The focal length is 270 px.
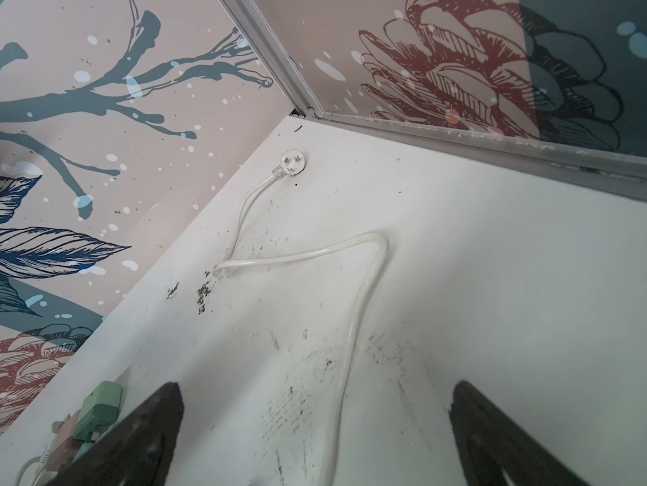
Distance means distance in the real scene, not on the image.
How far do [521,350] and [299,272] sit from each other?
7.12 inches

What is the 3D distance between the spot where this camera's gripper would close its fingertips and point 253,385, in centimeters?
16.1

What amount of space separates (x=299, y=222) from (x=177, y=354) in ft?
0.67

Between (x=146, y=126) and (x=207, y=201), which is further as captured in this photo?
(x=207, y=201)

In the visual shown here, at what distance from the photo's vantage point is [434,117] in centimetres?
32.5

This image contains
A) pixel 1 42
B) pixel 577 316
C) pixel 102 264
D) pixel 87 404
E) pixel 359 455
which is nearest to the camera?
pixel 577 316

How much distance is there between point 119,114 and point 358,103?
1.285ft

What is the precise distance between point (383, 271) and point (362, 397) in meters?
0.09

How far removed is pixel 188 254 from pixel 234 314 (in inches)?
8.17

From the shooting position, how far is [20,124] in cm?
38.8

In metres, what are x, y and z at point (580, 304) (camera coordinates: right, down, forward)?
(0.130, 0.029, 0.141)

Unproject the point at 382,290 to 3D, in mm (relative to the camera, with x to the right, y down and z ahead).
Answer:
(45, 34, 209)

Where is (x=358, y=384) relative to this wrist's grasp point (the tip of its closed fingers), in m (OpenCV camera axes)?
(0.026, 0.039, 0.088)

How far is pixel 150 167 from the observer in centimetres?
48.7

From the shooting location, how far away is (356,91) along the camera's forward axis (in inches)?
15.73

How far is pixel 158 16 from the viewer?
0.41 meters

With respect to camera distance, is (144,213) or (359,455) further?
(144,213)

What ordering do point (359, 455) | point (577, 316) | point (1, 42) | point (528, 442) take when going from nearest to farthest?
point (528, 442), point (577, 316), point (359, 455), point (1, 42)

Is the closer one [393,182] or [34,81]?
[393,182]

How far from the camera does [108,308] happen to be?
53.8 centimetres

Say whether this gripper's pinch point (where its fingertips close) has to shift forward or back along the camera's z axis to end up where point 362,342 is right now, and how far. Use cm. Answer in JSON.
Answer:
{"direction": "forward", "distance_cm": 10.2}

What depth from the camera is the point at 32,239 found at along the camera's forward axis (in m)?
0.45

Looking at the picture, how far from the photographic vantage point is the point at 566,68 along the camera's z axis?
7.37 inches

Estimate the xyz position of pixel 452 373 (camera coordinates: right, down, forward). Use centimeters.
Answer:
(7.3, 6.9, 15.7)

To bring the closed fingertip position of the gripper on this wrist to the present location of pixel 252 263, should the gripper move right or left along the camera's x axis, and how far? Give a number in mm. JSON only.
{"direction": "left", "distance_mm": 82}

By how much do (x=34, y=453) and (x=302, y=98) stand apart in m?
0.69

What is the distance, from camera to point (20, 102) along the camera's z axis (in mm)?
380
